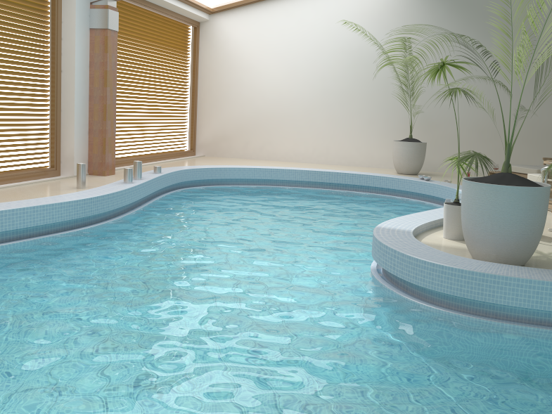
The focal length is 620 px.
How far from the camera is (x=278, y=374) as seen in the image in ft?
10.8

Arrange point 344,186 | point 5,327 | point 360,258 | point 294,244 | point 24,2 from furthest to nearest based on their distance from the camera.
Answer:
1. point 344,186
2. point 24,2
3. point 294,244
4. point 360,258
5. point 5,327

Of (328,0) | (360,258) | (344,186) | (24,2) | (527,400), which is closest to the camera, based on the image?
(527,400)

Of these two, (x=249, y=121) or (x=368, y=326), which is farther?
(x=249, y=121)

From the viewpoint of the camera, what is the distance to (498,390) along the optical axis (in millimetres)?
3230

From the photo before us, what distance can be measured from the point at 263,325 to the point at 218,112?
1054 centimetres

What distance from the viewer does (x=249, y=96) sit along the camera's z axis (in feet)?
45.4

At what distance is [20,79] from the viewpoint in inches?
337

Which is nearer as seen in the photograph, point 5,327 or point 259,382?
point 259,382

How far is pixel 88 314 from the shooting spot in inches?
160

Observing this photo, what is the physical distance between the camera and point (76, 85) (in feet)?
29.6

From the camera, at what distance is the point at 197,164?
1209 cm

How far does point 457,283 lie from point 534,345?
686 mm

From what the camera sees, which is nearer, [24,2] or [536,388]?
[536,388]

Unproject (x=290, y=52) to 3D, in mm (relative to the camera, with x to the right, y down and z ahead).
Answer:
(307, -3374, 13487)

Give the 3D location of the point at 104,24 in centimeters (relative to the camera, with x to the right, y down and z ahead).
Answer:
(-253, -269, 913)

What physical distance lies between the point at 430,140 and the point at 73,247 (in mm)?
8947

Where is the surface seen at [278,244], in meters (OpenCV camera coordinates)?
(0.03, 0.38, 6.47)

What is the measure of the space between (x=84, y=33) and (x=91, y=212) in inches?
139

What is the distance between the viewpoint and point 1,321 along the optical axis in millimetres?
3868

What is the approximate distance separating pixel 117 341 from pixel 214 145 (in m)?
10.8

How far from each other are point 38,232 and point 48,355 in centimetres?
318

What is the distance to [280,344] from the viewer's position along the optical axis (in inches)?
146
